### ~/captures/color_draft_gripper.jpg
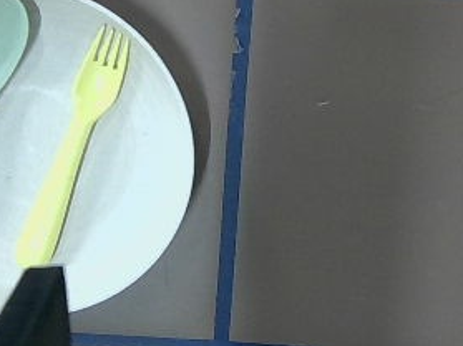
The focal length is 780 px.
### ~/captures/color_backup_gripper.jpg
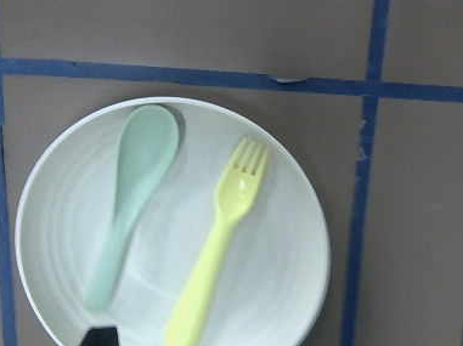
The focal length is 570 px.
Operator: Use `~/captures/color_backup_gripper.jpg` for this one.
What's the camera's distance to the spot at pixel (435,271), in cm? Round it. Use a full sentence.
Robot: Along the camera's viewing axis, the spot at pixel (435,271) is 39cm out.
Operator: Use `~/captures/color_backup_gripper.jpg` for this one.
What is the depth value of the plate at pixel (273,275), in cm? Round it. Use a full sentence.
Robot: The depth of the plate at pixel (273,275) is 39cm.
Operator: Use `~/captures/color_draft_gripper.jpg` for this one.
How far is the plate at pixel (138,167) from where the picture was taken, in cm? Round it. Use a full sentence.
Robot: Looking through the camera, the plate at pixel (138,167) is about 47cm away.
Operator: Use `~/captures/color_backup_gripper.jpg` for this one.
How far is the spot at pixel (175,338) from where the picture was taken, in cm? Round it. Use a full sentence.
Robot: From the lens, the spot at pixel (175,338) is about 39cm away.
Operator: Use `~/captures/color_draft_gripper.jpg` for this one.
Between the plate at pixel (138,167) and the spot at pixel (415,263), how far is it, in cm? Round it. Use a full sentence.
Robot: The estimated distance from the plate at pixel (138,167) to the spot at pixel (415,263) is 18cm.
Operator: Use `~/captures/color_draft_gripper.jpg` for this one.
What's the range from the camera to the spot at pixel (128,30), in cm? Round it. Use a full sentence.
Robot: The spot at pixel (128,30) has a depth from the camera of 43cm.
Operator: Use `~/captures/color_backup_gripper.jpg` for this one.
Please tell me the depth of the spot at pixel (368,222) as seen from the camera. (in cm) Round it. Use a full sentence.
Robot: The spot at pixel (368,222) sits 38cm from the camera.
